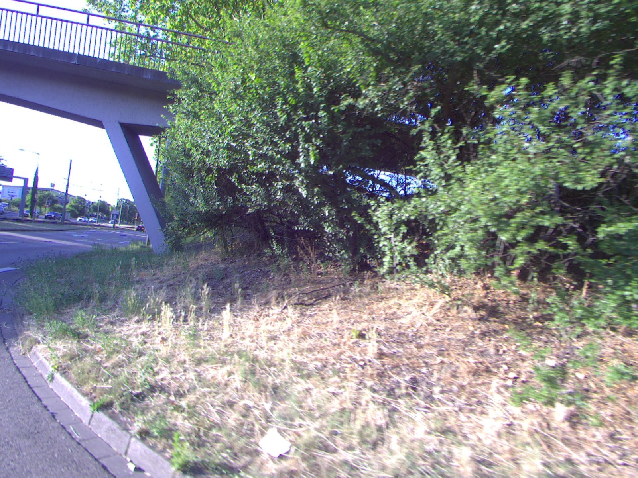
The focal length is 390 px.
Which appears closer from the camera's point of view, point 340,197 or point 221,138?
point 340,197

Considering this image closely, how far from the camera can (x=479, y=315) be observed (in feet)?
15.8

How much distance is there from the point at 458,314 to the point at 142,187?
11.0 meters

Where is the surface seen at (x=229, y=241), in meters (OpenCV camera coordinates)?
(-2.06, 0.06, 9.05)

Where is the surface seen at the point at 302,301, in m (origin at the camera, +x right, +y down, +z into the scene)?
(-0.24, 0.88, 5.69)

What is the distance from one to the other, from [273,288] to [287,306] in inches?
37.2

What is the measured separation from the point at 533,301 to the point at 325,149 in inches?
119

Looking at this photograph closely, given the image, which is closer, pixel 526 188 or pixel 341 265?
pixel 526 188

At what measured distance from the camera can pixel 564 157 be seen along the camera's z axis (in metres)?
3.04

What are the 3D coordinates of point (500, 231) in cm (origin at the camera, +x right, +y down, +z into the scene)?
(139, -6, 303)

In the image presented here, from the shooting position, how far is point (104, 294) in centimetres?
691

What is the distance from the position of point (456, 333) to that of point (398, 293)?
1.30 meters

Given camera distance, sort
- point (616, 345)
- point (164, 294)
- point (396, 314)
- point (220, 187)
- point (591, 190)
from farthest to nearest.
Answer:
point (220, 187) → point (164, 294) → point (396, 314) → point (616, 345) → point (591, 190)

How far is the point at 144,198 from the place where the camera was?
12628 millimetres

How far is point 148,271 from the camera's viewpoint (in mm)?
9270

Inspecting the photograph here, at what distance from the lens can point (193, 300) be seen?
20.0 feet

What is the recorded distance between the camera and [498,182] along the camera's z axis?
3169mm

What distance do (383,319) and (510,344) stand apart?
1452 mm

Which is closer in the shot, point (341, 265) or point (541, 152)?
point (541, 152)

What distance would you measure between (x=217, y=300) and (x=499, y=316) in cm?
409

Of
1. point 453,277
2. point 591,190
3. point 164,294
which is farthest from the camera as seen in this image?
point 164,294

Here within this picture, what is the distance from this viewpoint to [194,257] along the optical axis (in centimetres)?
975

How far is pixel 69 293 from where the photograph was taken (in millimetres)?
6549
